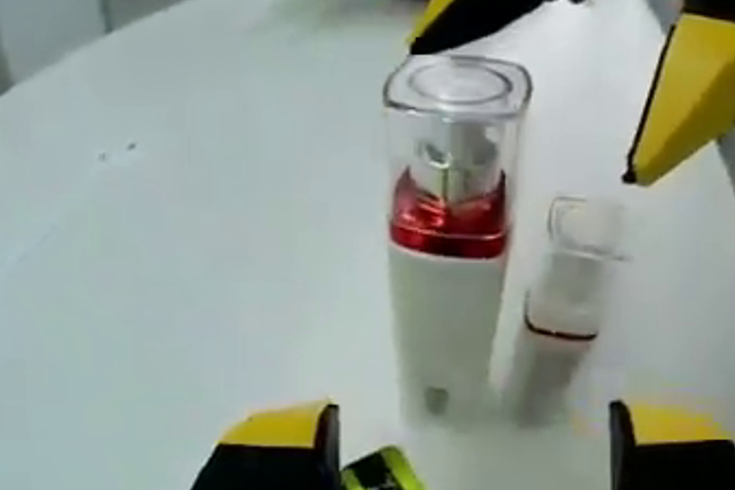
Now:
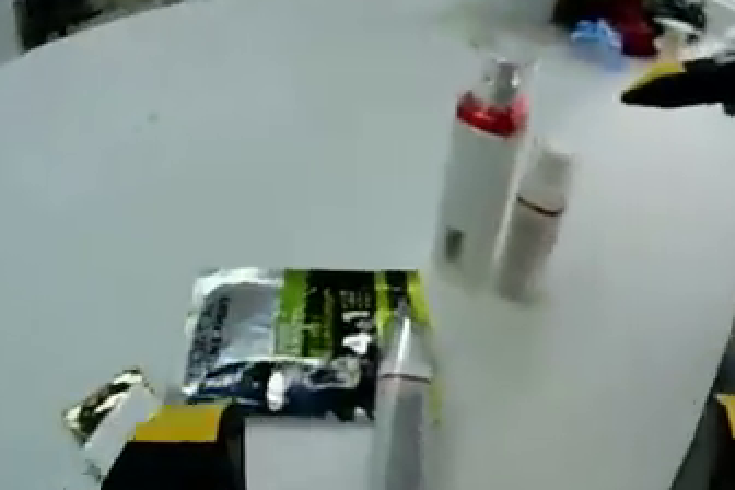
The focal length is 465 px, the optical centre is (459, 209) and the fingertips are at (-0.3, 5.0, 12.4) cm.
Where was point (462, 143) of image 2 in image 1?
[413, 266]
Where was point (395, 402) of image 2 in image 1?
out of view
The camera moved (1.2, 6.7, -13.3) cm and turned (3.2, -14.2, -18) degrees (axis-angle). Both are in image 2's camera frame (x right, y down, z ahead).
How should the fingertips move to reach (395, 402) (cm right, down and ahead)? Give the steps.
Same point in image 1: out of view, so can't triangulate
Depth by eye: about 21.4 cm
Right of the camera: about -3.2 cm
Down from the camera: about 9.6 cm
From the fingertips = (right, down, depth) - fingertips = (-3.2, 9.6, 21.4) - (-0.3, 5.0, 12.4) = (-2.9, 4.6, 9.0) cm
Between the fingers? no
